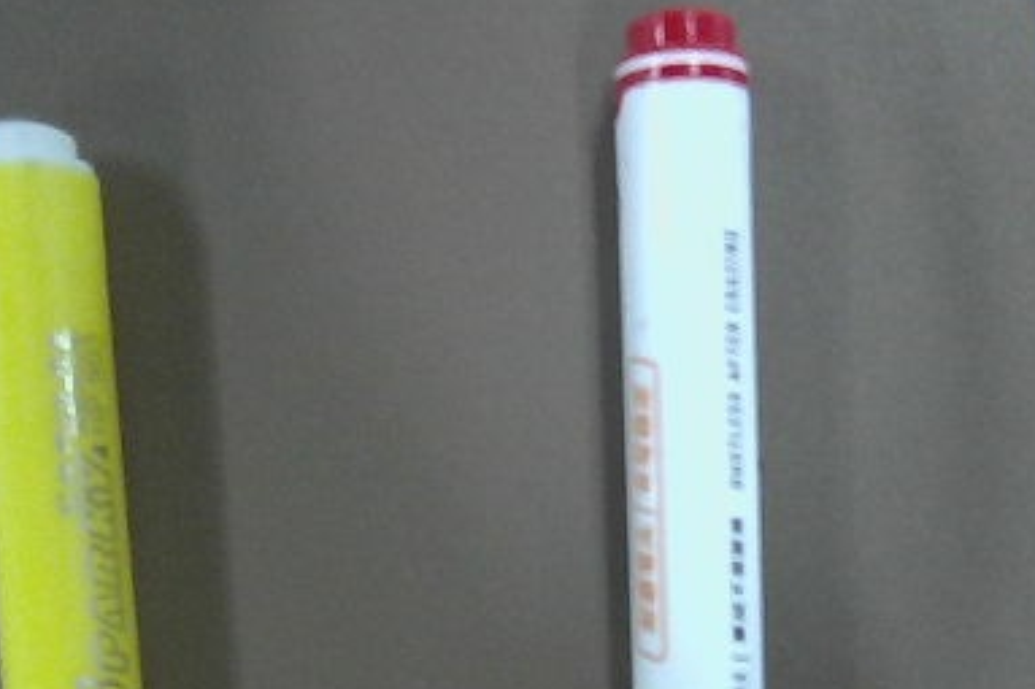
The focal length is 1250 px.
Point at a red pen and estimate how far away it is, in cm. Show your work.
Location: (698, 620)
Edge pixels: (630, 552), (760, 548)
Apparent span = √((760 − 630)² + (552 − 548)²) = 130 px
Real span ≈ 1.5 cm
Depth = focal length × real span / apparent span = 1250 × 1.5 / 130 = 14.4 cm
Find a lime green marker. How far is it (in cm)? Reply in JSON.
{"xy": [25, 185], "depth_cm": 14.1}
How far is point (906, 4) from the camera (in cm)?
15.4
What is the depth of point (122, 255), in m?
0.156
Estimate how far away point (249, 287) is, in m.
0.156
